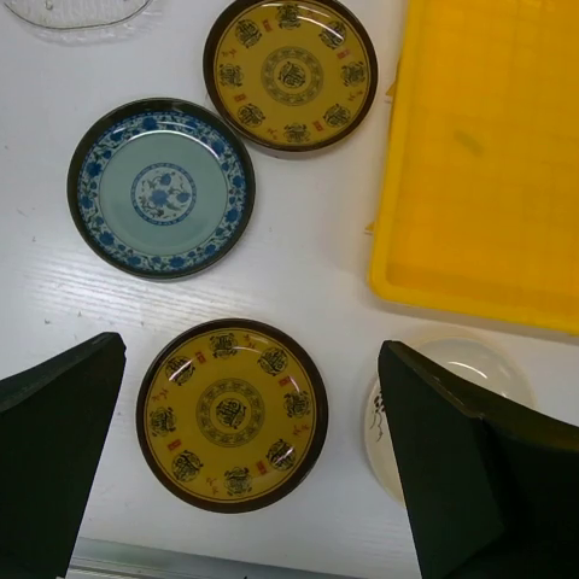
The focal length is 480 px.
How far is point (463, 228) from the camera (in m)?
0.421
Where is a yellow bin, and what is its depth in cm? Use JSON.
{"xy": [515, 216], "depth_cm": 42.6}
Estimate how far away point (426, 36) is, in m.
0.434
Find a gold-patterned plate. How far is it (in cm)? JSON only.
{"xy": [232, 409], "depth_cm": 38.7}
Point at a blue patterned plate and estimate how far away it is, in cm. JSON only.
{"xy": [162, 183], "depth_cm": 40.0}
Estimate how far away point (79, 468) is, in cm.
11.8
